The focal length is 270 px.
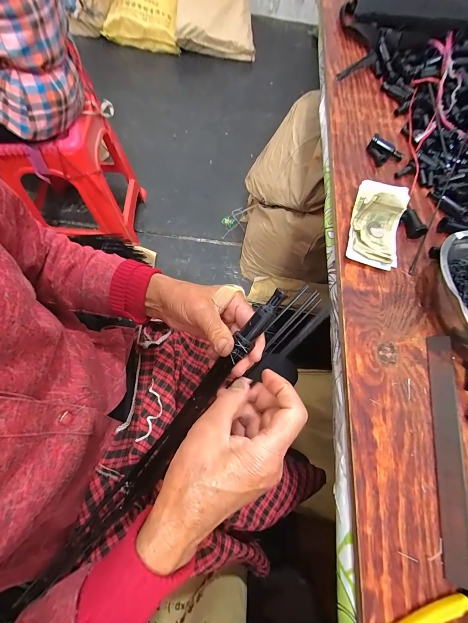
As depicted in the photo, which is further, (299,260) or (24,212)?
(299,260)

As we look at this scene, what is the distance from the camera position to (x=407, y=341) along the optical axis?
382mm

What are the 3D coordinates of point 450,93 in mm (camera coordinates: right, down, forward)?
(443, -445, 559)

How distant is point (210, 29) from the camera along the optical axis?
81.58 inches

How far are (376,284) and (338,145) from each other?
0.32 m

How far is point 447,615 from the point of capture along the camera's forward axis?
0.26 m

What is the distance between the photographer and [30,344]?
0.21 m

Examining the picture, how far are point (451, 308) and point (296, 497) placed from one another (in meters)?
0.43

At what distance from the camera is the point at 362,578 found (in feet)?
0.92

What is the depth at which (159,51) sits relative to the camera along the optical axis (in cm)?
193.3

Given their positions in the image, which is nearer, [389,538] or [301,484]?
[389,538]

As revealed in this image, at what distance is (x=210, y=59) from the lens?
2049 mm

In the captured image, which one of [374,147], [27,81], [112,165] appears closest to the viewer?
[374,147]

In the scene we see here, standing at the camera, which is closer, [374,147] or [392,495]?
[392,495]

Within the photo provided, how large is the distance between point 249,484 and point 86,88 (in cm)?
116.2

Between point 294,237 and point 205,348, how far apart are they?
2.127 ft

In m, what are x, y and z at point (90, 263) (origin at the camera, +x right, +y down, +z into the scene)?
(-0.172, -0.057, 0.327)

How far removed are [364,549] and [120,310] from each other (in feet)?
1.24

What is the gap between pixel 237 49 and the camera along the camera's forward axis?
2.03 metres

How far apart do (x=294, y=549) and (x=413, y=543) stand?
31.22 inches

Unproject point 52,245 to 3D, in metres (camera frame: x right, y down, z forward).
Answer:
(-0.215, -0.078, 0.325)

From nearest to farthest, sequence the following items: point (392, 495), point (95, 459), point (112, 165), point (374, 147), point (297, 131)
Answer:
1. point (392, 495)
2. point (95, 459)
3. point (374, 147)
4. point (297, 131)
5. point (112, 165)

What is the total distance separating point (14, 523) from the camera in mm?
188
